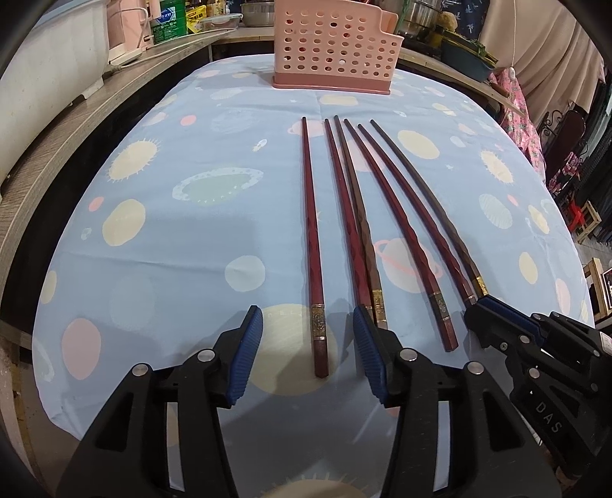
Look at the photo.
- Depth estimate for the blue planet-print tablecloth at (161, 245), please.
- Approximately 14 centimeters.
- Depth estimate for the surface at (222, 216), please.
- Approximately 16 centimeters.
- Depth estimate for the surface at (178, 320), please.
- Approximately 12 centimeters.
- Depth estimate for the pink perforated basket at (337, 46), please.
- Approximately 23 centimeters.
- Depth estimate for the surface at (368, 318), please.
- Approximately 10 centimeters.
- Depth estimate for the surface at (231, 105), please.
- Approximately 24 centimeters.
